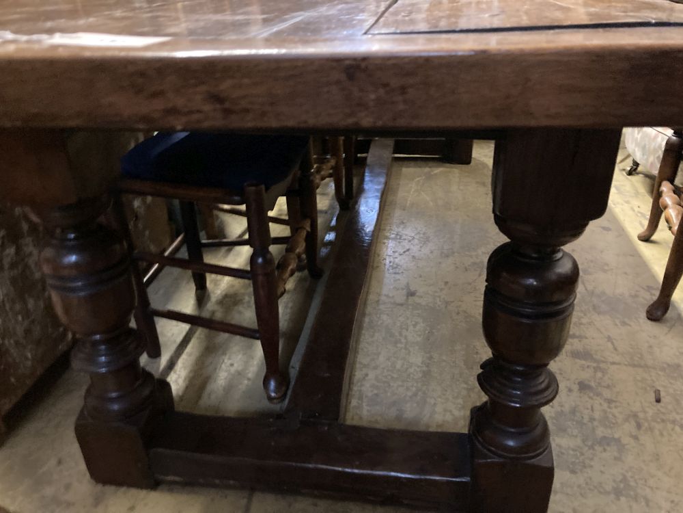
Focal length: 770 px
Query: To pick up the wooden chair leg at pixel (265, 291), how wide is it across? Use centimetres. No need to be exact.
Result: I'd put it at 4cm.
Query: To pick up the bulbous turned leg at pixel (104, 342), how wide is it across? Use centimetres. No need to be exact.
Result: I'd put it at 11cm.
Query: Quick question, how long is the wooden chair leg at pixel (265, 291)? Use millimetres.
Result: It comes to about 406mm.
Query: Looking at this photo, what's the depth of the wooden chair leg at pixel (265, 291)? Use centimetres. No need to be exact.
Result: The camera is 142cm from the wooden chair leg at pixel (265, 291).
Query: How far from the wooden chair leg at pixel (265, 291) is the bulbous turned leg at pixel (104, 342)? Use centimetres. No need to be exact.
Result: Approximately 31cm.
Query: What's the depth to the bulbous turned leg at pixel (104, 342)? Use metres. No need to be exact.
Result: Its depth is about 1.24m.
